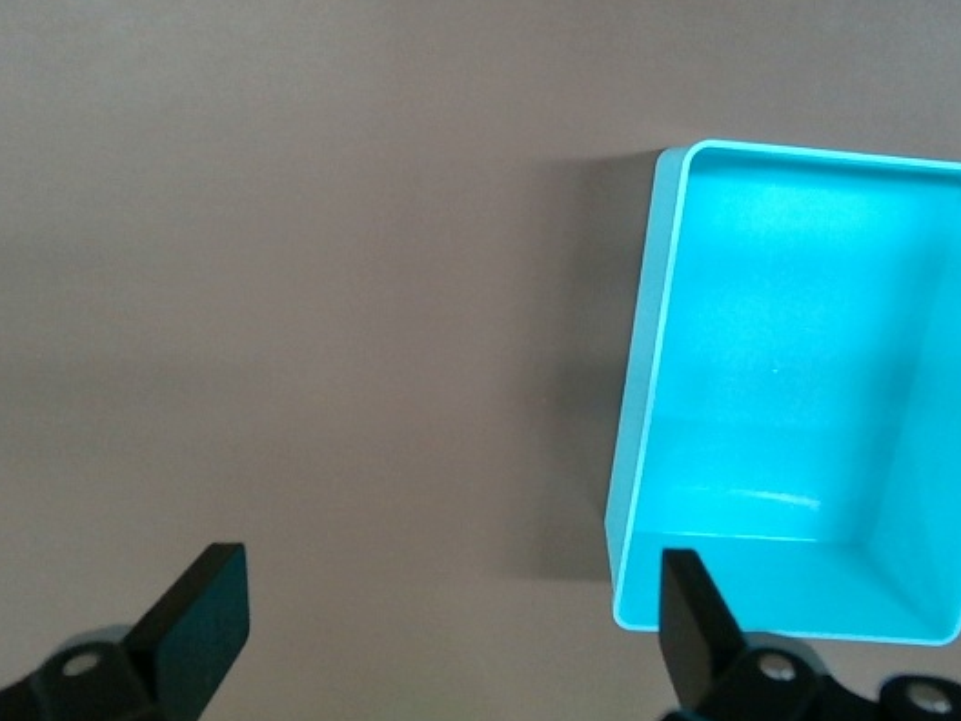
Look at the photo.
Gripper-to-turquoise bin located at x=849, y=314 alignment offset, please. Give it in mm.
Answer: 267 mm to the right / 13 mm up
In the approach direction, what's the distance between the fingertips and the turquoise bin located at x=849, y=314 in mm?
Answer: 355 mm
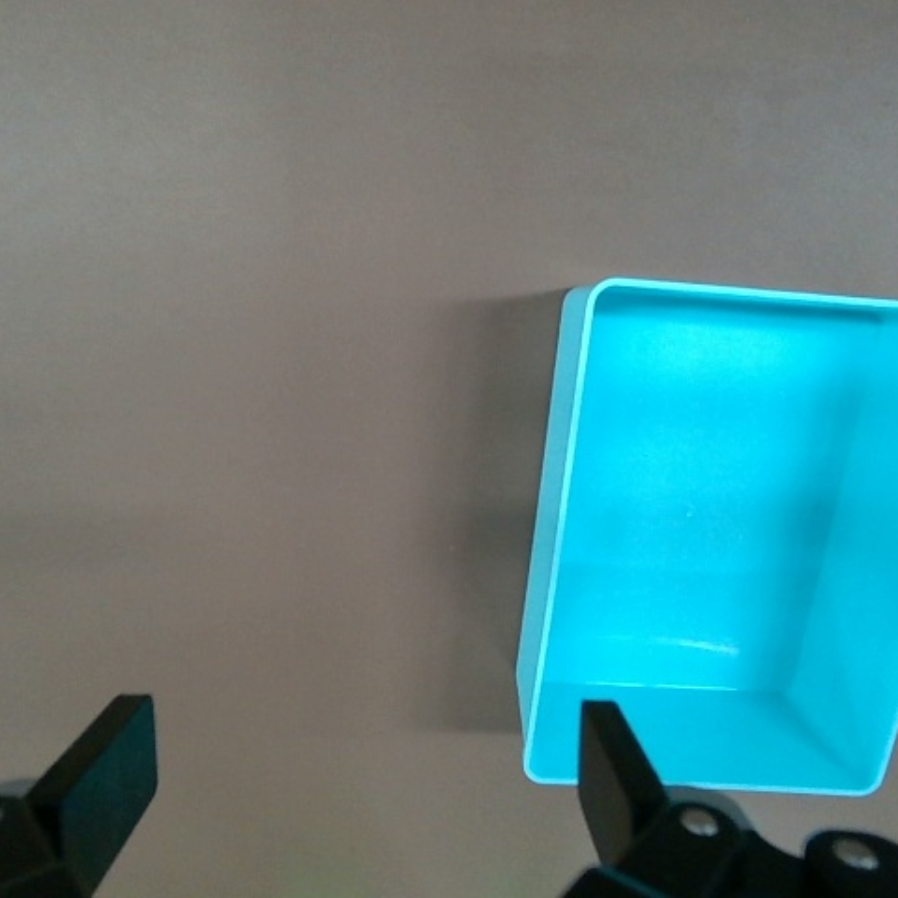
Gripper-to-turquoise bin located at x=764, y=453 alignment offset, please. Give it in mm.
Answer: 259 mm to the right / 17 mm up
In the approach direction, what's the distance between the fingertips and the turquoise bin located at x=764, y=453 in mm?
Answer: 354 mm
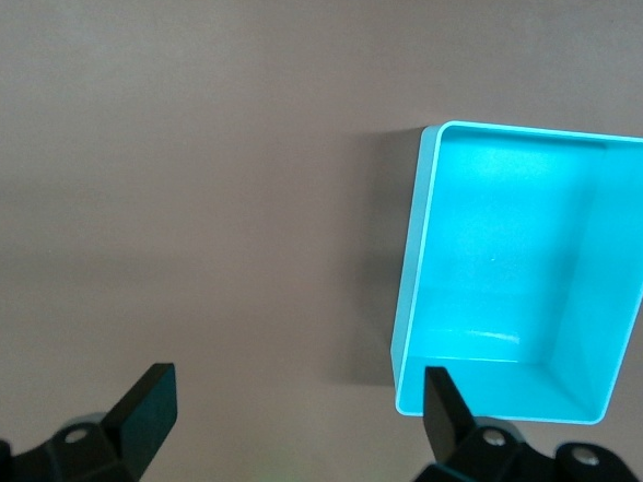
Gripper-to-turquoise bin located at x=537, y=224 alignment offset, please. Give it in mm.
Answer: 267 mm to the right / 15 mm up
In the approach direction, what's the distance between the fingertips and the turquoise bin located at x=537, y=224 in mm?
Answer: 355 mm
